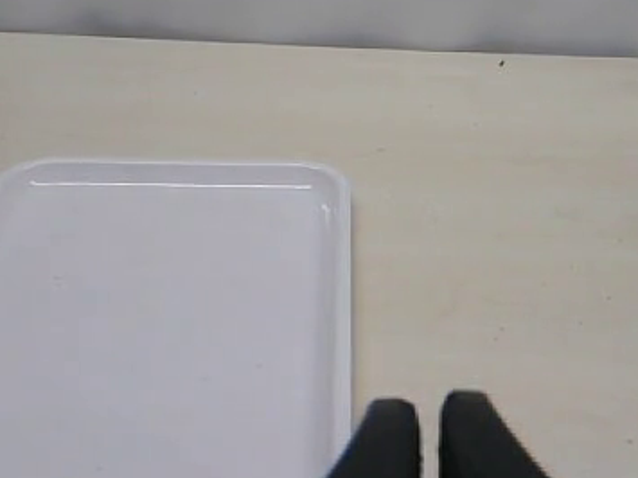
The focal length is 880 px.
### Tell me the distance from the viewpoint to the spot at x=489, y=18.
66.6 centimeters

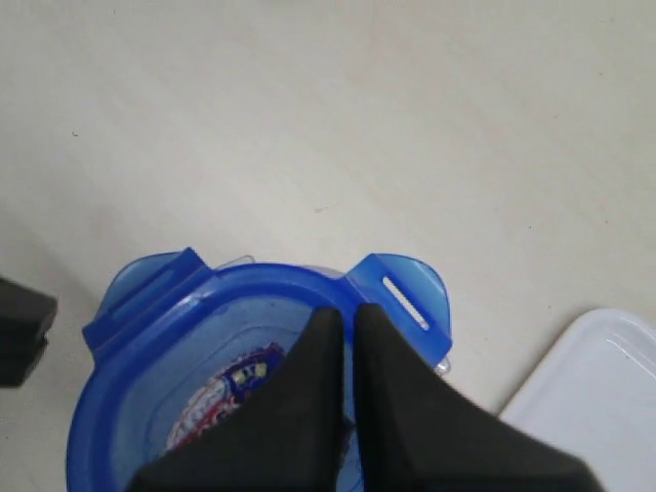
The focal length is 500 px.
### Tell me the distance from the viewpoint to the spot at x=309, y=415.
7.0 centimeters

